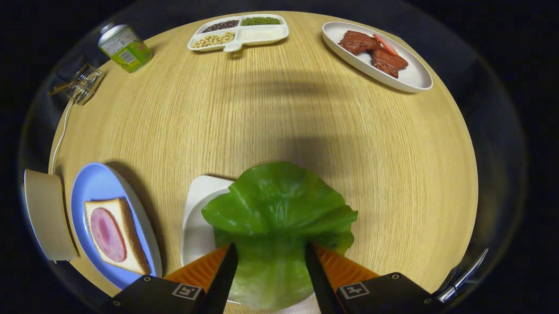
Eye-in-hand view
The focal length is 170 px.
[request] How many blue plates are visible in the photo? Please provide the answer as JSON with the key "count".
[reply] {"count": 1}
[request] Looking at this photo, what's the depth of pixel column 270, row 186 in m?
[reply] That's 0.135 m.
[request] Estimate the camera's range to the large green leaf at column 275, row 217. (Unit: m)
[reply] I'd say 0.130 m.
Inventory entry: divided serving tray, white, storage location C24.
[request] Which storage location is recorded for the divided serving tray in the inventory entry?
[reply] The recorded storage location is C24.
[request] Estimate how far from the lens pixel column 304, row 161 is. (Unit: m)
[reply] I'd estimate 0.157 m.
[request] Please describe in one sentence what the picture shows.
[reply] The picture shows a wooden table, viewed from above a gripper, with a large green leaf between the gripper's fingers and various foods on plates and dishes, along with a can.
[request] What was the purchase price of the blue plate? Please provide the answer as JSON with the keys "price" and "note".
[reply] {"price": null, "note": "The purchase price cannot be determined from the photo."}
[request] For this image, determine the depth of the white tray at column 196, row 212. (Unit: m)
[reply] That's 0.135 m.
